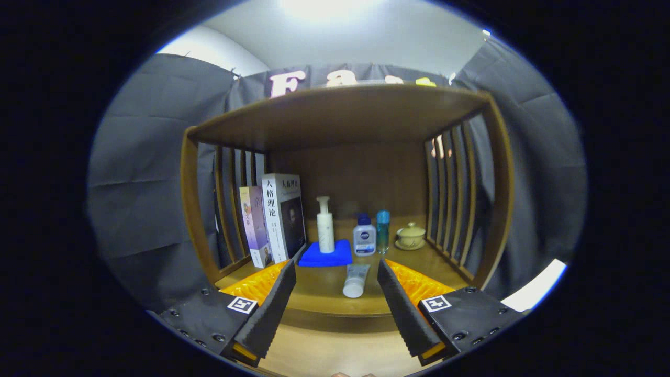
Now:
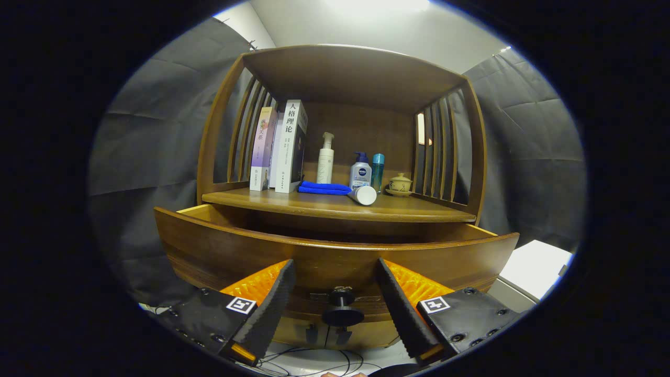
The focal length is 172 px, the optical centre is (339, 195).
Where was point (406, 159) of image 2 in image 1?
[419, 198]
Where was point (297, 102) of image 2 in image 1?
[272, 178]
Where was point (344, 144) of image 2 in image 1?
[345, 194]
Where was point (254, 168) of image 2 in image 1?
[252, 251]
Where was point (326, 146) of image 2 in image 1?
[323, 211]
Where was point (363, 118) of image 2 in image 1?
[363, 159]
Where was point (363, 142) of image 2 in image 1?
[365, 188]
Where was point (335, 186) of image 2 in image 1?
[335, 256]
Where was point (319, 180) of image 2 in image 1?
[321, 246]
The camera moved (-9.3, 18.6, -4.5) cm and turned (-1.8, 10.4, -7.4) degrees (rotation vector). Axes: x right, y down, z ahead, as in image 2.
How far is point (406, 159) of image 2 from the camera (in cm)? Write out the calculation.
In image 1: (419, 198)
Lens distortion: too large to triangulate
Depth by eye ~ 59.7 cm
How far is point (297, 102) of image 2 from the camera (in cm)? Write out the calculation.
In image 1: (272, 178)
Lens distortion: too large to triangulate
Depth by eye ~ 36.4 cm
